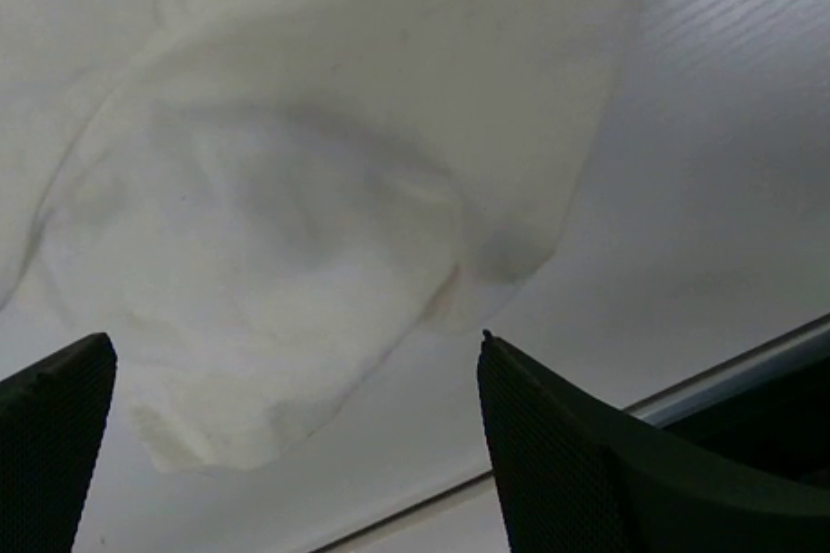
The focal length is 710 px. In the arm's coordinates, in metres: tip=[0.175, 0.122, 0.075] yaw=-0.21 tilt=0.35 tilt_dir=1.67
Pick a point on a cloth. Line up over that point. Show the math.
Cloth: at (239, 105)
Where the gripper would land: (328, 212)
Gap right in the picture ≈ -0.025 m
Gap up in the picture ≈ 0.031 m
Picture right, in the arm's axes = (cos(yaw), sin(yaw)) = (cos(-0.21), sin(-0.21)) = (0.978, -0.208)
Picture up, in the arm's axes = (-sin(yaw), cos(yaw)) = (0.208, 0.978)
Move = gap right · picture right + gap up · picture up = -0.025 · (0.978, -0.208) + 0.031 · (0.208, 0.978) = (-0.018, 0.036) m
Goal = tip + move = (0.175, 0.122) + (-0.018, 0.036) = (0.157, 0.158) m
Length of the move = √((-0.018)² + 0.036²) = 0.040 m
Lined up to begin with (within 0.02 m)? 0.040 ≥ 0.02, so no
